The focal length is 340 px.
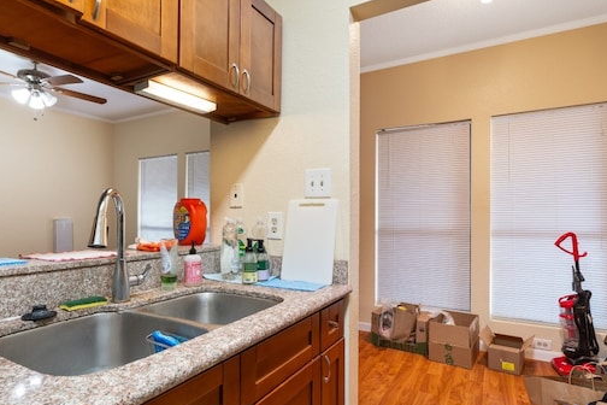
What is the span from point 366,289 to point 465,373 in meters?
1.14

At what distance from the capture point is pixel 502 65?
3058mm

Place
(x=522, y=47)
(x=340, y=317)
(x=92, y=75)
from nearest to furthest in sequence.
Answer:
(x=92, y=75)
(x=340, y=317)
(x=522, y=47)

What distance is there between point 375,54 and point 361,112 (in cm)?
55

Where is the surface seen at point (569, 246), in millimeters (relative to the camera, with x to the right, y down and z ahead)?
(2131, 361, 2820)

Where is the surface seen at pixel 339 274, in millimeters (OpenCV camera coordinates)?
(155, 322, 1493)

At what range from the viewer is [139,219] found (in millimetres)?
3231

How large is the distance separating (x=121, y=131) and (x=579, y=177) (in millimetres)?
4455

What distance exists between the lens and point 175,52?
1105 millimetres

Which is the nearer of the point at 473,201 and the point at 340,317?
the point at 340,317

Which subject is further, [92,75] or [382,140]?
[382,140]

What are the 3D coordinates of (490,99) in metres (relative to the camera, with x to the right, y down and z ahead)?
(1.63, -0.89, 3.08)

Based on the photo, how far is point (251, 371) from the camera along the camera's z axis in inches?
33.7

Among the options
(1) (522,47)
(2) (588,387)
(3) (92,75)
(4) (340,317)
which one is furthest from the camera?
(1) (522,47)

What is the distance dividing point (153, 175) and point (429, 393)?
3.08 m

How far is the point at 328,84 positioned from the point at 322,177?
0.42 metres

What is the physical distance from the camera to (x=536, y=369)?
2.66 meters

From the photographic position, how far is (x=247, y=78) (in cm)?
143

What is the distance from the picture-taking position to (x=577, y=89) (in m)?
2.82

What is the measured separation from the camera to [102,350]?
1003 millimetres

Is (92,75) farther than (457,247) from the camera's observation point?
No

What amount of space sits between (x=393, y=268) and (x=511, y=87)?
1.91 metres

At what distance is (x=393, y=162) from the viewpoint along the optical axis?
3.48 metres
